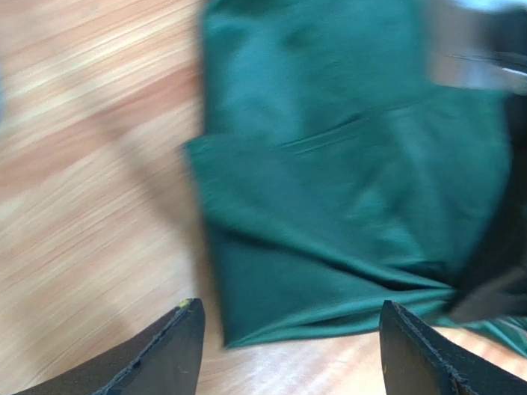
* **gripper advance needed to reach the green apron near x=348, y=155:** 11.2 cm.
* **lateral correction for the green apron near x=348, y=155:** 2.7 cm right.
